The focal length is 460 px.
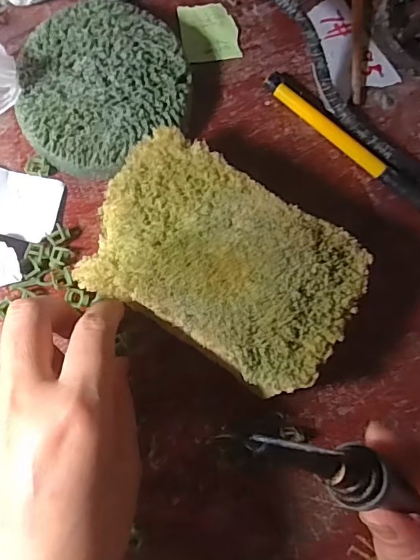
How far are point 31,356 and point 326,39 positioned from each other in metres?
0.27

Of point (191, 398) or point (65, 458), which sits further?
point (191, 398)

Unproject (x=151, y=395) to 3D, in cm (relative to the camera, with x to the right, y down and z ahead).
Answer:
(-3.5, 6.6, 25.9)

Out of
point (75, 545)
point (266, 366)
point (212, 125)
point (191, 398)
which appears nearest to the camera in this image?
point (75, 545)

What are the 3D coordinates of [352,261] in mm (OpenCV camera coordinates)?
(70, -9, 246)

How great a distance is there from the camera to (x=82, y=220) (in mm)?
269

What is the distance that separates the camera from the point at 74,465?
167 mm

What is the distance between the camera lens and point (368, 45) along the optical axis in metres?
0.31

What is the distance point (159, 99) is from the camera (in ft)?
0.86

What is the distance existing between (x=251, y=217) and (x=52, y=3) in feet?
0.64

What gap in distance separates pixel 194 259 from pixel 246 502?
0.14 meters

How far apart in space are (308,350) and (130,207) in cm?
11.5

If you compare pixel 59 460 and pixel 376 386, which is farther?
pixel 376 386

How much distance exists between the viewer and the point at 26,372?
177mm

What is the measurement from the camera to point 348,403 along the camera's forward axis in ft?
0.91

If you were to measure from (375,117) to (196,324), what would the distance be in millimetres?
183

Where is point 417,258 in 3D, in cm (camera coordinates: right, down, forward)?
(12.1, -1.2, 29.6)

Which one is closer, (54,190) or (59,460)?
(59,460)

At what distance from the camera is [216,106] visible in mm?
293

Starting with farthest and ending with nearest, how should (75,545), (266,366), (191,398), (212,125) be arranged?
(212,125)
(191,398)
(266,366)
(75,545)

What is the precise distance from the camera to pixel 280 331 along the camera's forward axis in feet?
0.77

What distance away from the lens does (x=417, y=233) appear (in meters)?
0.29

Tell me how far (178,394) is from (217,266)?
0.08m
